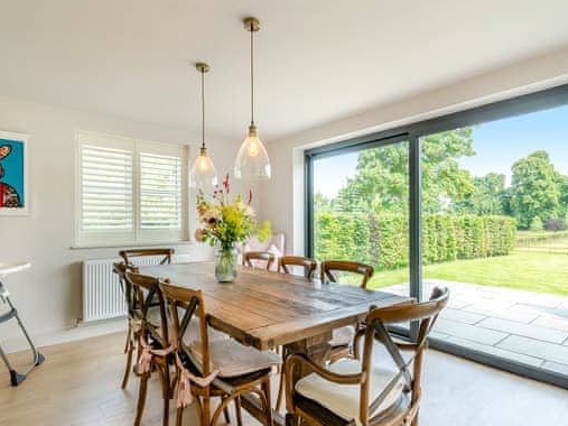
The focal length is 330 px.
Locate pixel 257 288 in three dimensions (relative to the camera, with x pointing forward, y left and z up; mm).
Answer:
(2128, 167, -488)

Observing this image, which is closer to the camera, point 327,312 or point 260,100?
point 327,312

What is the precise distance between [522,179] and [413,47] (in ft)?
4.77

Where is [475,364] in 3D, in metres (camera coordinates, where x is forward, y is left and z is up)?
(2.73, -1.66, -1.31)

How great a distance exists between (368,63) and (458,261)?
2009mm

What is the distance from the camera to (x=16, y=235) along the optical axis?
338cm

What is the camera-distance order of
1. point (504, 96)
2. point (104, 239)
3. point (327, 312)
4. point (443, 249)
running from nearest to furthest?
point (327, 312) < point (504, 96) < point (443, 249) < point (104, 239)

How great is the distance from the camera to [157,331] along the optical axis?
7.17 feet

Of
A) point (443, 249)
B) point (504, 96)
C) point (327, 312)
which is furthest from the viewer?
point (443, 249)

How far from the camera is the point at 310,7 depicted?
183 cm

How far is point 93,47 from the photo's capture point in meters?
2.33

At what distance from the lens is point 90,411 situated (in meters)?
2.24

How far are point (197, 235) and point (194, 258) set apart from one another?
7.71 ft

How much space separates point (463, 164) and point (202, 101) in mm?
2650

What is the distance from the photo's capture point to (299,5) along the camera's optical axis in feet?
5.97

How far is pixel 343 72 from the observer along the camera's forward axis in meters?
2.64

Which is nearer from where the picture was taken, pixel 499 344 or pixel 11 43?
pixel 11 43

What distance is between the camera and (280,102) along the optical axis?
337 cm

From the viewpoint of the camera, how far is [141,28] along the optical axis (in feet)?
6.86

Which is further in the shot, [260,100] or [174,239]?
[174,239]

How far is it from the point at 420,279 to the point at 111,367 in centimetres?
297

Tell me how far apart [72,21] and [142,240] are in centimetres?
264

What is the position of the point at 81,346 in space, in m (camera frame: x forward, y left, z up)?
(3.42, 2.02, -1.34)
